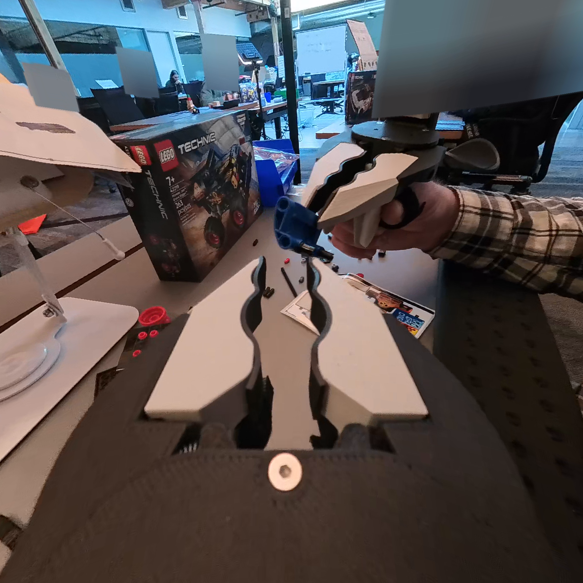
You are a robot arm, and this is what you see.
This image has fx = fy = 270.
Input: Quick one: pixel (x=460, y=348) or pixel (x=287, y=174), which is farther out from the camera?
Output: Pixel (x=287, y=174).
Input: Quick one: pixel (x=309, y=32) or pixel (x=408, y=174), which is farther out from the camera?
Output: Pixel (x=309, y=32).
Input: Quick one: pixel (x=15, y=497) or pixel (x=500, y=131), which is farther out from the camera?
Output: Pixel (x=500, y=131).
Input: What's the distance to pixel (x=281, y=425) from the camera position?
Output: 22.4 centimeters.
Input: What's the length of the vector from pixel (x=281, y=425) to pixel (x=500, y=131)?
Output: 193.2 centimeters.
